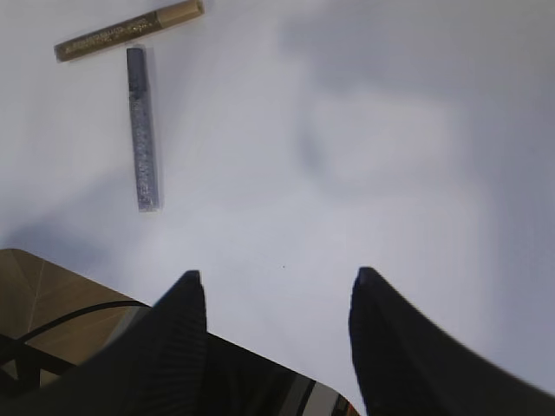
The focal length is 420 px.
> How far forward is the silver glue tube at (143, 129), measured from the fingertips along where the gripper points? Use a full sentence.
To be level with the silver glue tube at (143, 129), the gripper must still advance 23.7 cm.
> What's the move from fingertips to the gold glue tube at (131, 29), per gripper axis? Use a full sentence.
Getting the fingertips onto the gold glue tube at (131, 29) requires moving 10.7 cm to the left, 5.0 cm up and 25.8 cm forward.
> Should the end effector go left or right so it's aligned with the silver glue tube at (143, 129)? Use a full sentence.
Horizontally, the silver glue tube at (143, 129) is offset from the gripper to the left.
